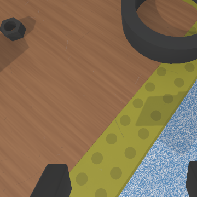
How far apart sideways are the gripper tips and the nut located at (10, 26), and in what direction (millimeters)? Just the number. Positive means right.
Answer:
-120
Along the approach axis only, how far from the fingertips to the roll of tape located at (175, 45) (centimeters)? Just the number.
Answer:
8.7
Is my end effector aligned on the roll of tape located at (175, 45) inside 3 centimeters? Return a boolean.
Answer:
false
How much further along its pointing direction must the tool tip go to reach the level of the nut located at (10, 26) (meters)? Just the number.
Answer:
0.132
